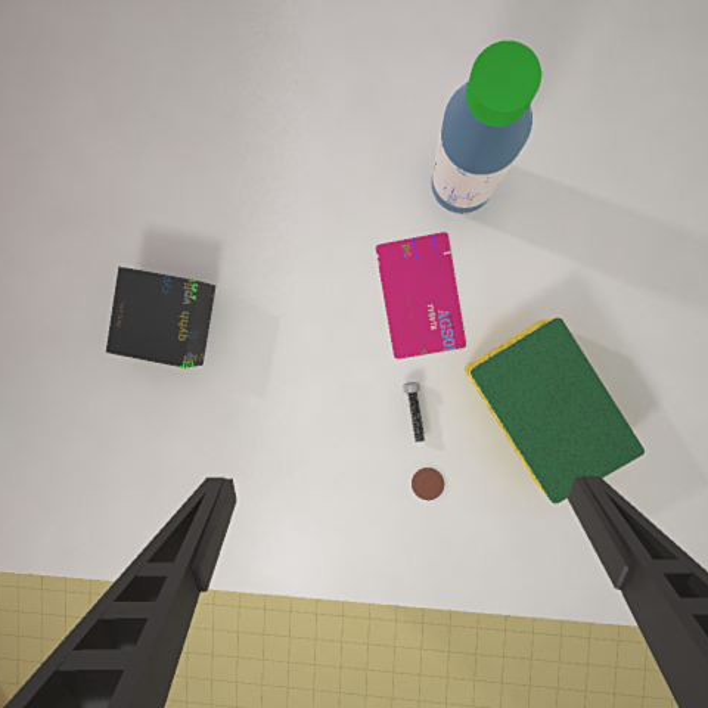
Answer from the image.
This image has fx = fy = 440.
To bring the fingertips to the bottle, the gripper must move 4.8 centimetres to the right, 7.5 centimetres up and 15.3 centimetres forward.
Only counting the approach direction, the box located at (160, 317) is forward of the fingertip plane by 20.3 centimetres.
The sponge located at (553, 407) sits 21.1 centimetres from the gripper's fingertips.
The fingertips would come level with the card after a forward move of 22.3 centimetres.
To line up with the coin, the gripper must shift right.
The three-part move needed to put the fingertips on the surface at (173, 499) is 16.0 centimetres to the left, 18.5 centimetres down and 16.9 centimetres forward.
